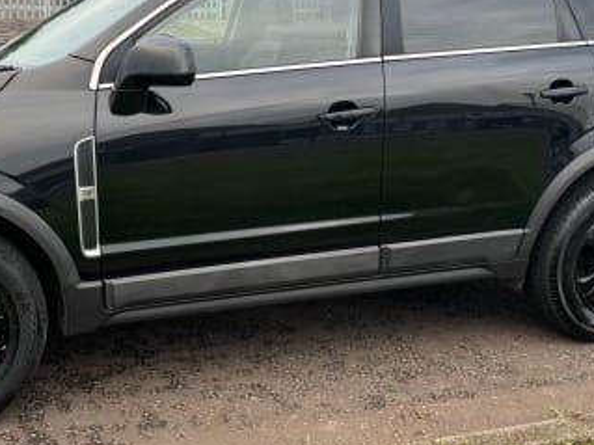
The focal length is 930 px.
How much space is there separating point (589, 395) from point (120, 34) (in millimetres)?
2264

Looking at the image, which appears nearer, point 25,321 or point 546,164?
point 25,321

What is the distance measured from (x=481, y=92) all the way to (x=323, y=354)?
128 centimetres

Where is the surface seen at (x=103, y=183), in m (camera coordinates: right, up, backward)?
(-0.67, 0.14, -3.18)

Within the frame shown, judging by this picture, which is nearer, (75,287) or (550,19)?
(75,287)

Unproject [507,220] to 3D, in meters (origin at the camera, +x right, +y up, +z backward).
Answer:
(0.87, 0.01, -3.93)

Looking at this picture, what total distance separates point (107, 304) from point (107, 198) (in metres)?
0.40

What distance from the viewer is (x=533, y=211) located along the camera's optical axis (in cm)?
396

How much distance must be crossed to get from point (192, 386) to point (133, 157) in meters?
1.01

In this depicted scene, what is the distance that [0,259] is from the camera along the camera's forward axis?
310cm

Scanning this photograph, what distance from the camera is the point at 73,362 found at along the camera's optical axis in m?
3.85

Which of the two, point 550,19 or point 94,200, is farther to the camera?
point 550,19

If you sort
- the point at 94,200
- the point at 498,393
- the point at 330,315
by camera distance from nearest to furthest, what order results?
the point at 94,200 → the point at 498,393 → the point at 330,315

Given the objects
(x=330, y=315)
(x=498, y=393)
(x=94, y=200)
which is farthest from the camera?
(x=330, y=315)

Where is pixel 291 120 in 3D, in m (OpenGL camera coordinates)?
(-0.02, 0.38, -3.42)

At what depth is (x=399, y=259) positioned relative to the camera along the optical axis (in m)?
3.77

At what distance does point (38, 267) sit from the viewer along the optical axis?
3.28 m

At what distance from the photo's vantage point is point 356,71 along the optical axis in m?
3.57

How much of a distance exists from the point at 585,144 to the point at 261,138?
1.47 metres

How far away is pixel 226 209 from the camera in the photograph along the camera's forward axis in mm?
3388

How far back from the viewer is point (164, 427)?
3379 mm

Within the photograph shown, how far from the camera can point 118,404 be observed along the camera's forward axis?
3.52m

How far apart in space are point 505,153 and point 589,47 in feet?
2.15
